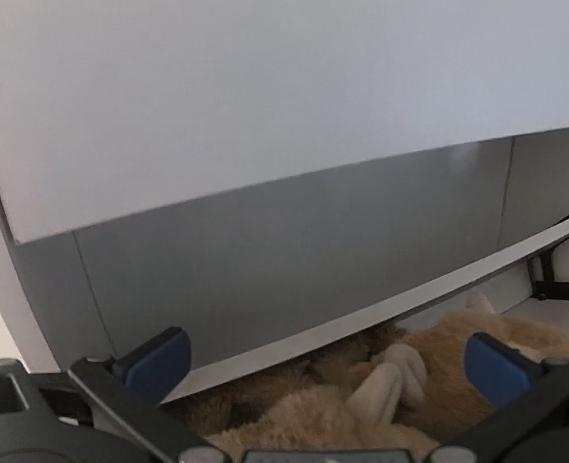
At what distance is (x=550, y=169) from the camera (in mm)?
444

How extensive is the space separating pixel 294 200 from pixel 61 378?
0.28 meters

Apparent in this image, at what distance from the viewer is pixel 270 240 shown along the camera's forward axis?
1.182ft

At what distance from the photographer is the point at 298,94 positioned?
14.5 centimetres

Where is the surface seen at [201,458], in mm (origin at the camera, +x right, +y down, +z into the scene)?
(-15, 37, 63)

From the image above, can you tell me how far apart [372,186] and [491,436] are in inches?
13.23

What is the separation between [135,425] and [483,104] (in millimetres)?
189

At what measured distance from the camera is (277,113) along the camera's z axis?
146mm

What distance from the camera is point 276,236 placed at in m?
0.36

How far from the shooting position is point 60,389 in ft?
0.28

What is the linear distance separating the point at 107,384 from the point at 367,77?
0.432ft

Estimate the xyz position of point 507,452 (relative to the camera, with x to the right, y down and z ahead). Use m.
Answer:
(0.037, 0.037, 0.058)

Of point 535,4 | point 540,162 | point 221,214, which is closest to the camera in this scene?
point 535,4

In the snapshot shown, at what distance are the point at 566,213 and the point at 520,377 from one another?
441mm

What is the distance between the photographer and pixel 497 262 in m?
0.29

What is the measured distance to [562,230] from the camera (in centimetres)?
32.3

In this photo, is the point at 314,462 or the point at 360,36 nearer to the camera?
the point at 314,462

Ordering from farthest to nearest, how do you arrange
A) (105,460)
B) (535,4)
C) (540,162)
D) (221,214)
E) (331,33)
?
(540,162) > (221,214) > (535,4) > (331,33) > (105,460)

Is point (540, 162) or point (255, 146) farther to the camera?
point (540, 162)

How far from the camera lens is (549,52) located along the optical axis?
0.19 m

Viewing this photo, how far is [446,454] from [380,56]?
13.6 cm

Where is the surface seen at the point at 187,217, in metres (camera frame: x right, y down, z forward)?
(-0.073, -0.011, 0.319)

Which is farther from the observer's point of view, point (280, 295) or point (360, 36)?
point (280, 295)
